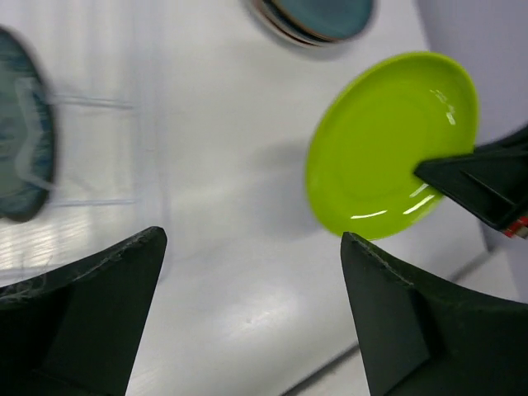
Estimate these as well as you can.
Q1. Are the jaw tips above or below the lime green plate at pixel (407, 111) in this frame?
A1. In the frame, the jaw tips are below the lime green plate at pixel (407, 111).

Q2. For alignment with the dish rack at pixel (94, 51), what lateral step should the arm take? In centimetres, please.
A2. About 18.6 centimetres to the left, I think.

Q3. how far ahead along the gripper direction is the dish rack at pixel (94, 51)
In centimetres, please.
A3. About 27.0 centimetres.

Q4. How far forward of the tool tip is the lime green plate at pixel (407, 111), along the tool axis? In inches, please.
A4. Roughly 4.8 inches.

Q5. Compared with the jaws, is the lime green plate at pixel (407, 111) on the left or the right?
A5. For the lime green plate at pixel (407, 111), it's right.

